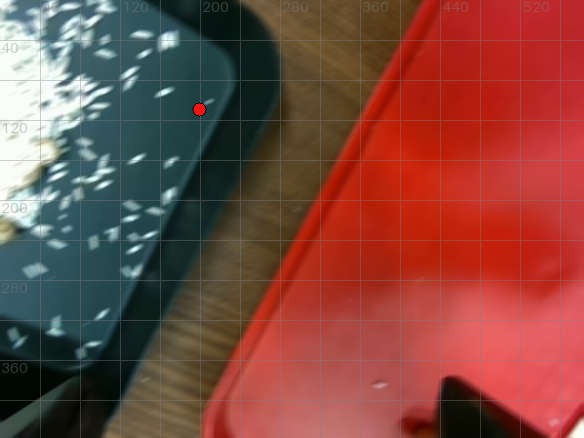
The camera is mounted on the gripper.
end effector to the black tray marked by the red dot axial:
13.0 cm
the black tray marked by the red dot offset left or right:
left by 3.0 cm
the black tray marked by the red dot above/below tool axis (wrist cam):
up by 3.5 cm
